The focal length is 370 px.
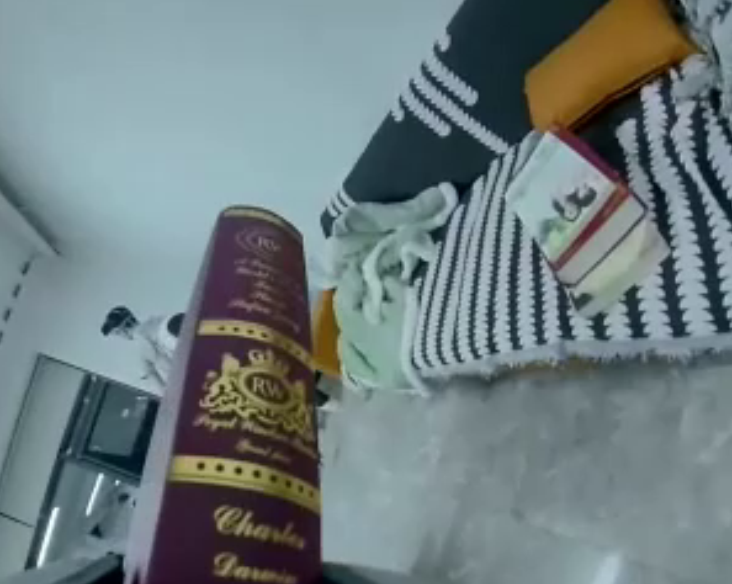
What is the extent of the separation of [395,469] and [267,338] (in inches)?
64.05

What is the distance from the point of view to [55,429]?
2568mm

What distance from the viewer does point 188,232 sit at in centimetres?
227.7

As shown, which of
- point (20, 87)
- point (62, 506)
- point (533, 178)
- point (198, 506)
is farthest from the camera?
point (62, 506)

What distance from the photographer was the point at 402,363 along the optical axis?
3.846 feet

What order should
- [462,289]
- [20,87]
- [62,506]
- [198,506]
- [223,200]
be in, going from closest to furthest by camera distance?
[198,506], [462,289], [20,87], [223,200], [62,506]

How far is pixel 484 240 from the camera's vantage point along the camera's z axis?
3.256 ft

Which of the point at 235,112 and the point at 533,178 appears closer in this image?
the point at 533,178

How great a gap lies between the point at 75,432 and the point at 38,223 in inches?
82.29

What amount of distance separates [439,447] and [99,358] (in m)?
3.074

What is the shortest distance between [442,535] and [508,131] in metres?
1.193

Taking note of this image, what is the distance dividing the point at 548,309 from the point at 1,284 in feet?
12.280

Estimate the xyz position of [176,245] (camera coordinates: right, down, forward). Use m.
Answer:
(-1.305, -0.389, 2.460)

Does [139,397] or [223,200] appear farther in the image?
[139,397]

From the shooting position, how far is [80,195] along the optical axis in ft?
6.561

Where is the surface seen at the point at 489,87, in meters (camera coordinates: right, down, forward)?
(0.315, -0.493, 0.938)

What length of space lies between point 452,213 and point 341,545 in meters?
1.525

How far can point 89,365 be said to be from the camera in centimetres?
275.1

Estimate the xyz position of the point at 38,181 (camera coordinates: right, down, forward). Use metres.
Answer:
(-2.011, -0.885, 1.850)

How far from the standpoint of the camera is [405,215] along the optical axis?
132.1 centimetres

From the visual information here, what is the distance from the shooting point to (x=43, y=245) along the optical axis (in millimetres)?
2561

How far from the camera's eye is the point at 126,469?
2862 millimetres

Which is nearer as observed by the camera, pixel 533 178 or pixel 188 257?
pixel 533 178
